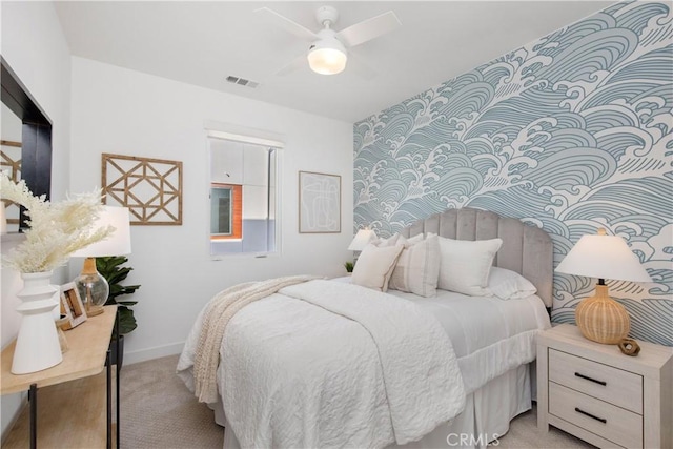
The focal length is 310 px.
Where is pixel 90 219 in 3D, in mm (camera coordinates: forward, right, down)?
(1225, -966, -21)

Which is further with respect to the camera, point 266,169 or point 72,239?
point 266,169

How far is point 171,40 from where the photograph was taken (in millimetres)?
2451

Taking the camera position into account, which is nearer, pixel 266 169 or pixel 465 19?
pixel 465 19

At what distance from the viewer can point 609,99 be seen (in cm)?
211

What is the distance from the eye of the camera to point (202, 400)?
1703 mm

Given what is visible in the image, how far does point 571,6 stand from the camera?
6.93 feet

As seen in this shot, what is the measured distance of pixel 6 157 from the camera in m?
1.30

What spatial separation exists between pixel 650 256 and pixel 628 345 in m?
0.64

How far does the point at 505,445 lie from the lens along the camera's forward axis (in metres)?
1.82

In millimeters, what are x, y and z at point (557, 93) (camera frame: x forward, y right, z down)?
(2363, 1681, -998)

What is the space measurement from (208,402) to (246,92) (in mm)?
2948

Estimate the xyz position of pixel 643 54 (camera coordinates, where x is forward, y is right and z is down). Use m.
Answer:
(1.99, 1.96, -1.09)

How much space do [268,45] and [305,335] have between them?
2.26 m

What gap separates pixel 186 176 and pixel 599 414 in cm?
367

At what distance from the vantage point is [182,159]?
316 centimetres

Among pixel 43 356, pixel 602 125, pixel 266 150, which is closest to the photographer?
pixel 43 356

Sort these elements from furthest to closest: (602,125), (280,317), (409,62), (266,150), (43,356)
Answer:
1. (266,150)
2. (409,62)
3. (602,125)
4. (280,317)
5. (43,356)

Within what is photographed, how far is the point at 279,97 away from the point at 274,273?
2.04m

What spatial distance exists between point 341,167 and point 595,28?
9.25 ft

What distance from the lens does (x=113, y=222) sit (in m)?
1.73

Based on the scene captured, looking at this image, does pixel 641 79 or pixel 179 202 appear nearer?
pixel 641 79

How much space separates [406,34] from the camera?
2.35m
